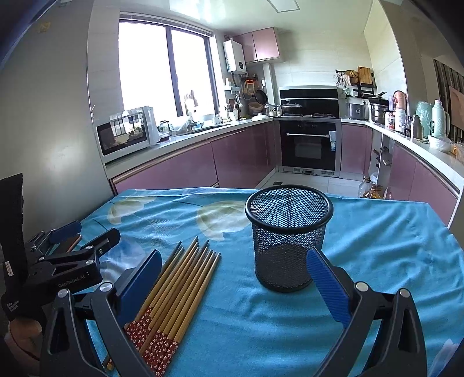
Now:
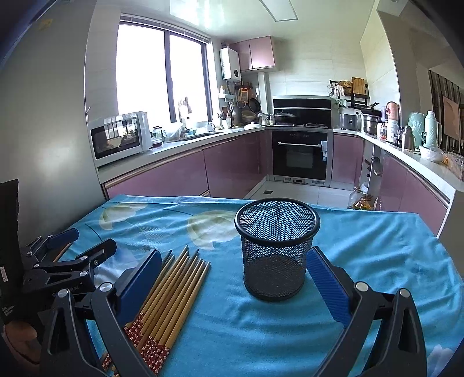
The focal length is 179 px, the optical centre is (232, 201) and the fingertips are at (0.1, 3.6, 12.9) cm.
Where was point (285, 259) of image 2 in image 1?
[297, 247]
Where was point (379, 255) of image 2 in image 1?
[391, 244]
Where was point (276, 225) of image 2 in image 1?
[287, 213]
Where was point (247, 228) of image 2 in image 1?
[258, 216]
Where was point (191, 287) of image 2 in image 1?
[201, 279]
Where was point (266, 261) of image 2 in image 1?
[278, 250]
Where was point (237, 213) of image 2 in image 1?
[248, 200]
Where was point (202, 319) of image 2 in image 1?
[212, 312]
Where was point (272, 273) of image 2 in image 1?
[284, 262]
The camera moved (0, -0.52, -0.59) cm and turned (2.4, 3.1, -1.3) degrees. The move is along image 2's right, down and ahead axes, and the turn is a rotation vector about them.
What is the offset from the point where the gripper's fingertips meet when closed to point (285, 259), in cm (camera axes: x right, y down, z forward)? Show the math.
Same point in image 1: (297, 247)
Lens distortion: small
Without the rotation = (297, 247) rotated by (-2.4, -3.1, 1.3) degrees = (286, 256)
Disparity in y = 256 − 259 = -3 px, too small to triangulate
Depth by eye ≈ 15.6 cm
Right of the camera ≈ 4.9 cm
Down from the camera ≈ 5.5 cm
From the fingertips = (right, down, depth) − fingertips = (4.9, 5.5, 15.6) − (0.1, 3.6, 12.9) = (4.8, 1.9, 2.7) cm
Would closing now pinch that exact spot? no
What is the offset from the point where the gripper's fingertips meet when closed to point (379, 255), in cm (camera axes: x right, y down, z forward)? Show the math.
Same point in image 1: (391, 244)
Lens distortion: too large to triangulate
Depth by eye ≈ 20.7 cm
Right of the camera ≈ 23.9 cm
Down from the camera ≈ 8.8 cm
From the fingertips = (right, down, depth) − fingertips = (23.9, 8.8, 20.7) − (0.1, 3.6, 12.9) = (23.8, 5.2, 7.8) cm
Would closing now pinch that exact spot? no
